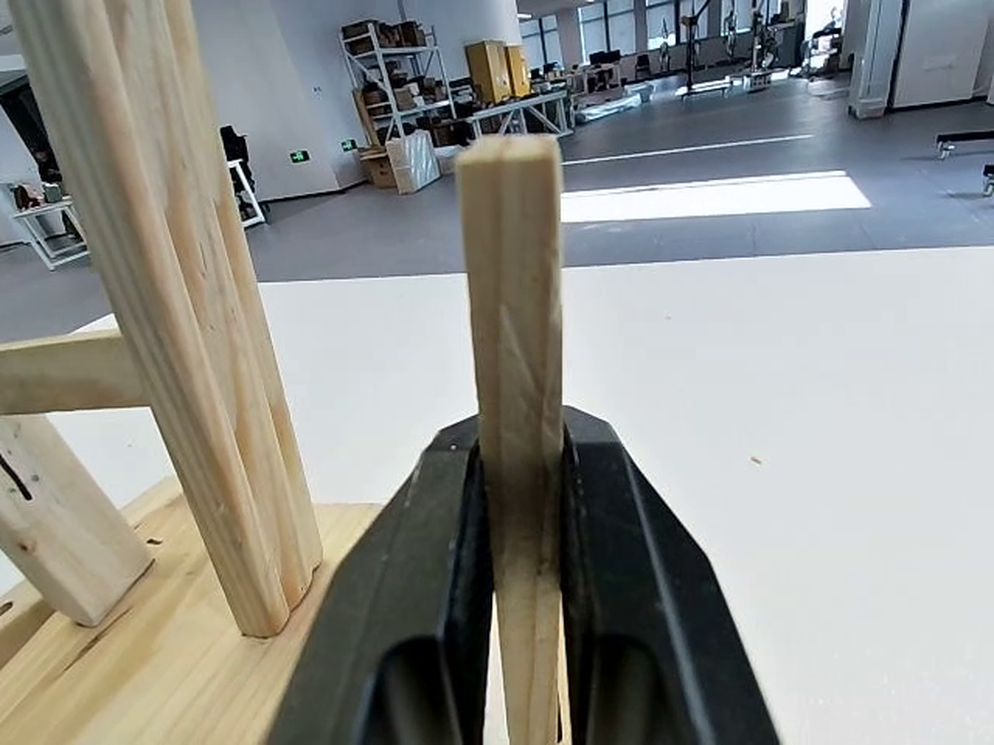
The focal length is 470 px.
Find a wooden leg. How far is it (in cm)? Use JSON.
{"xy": [508, 174], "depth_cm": 6.0}
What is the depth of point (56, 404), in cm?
15.8
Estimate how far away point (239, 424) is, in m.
0.15
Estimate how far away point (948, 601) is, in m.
0.17
